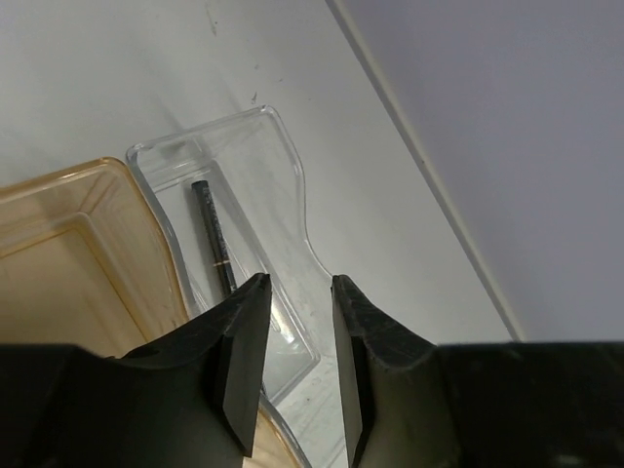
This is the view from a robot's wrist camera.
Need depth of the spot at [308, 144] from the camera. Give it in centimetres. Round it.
28 centimetres
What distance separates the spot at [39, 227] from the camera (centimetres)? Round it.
16 centimetres
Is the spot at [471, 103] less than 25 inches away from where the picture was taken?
Yep
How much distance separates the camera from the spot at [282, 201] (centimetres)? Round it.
26 centimetres
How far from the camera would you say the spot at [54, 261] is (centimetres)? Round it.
17 centimetres
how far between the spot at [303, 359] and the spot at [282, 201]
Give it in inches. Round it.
4 inches
